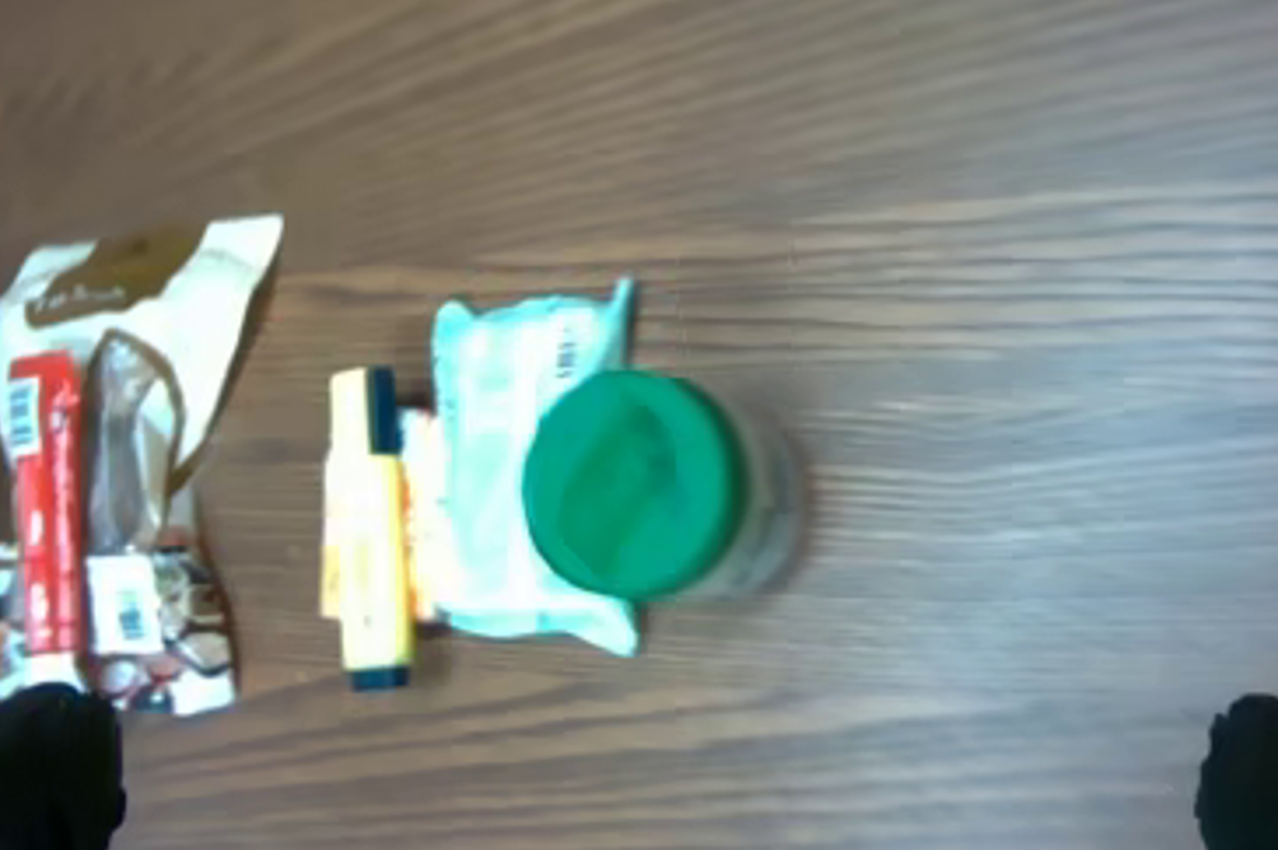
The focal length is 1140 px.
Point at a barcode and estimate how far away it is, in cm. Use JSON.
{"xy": [19, 386], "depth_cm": 47.9}
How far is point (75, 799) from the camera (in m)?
0.089
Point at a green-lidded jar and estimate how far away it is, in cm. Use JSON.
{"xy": [663, 477], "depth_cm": 31.8}
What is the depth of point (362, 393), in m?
0.418
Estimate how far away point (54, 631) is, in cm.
45.5
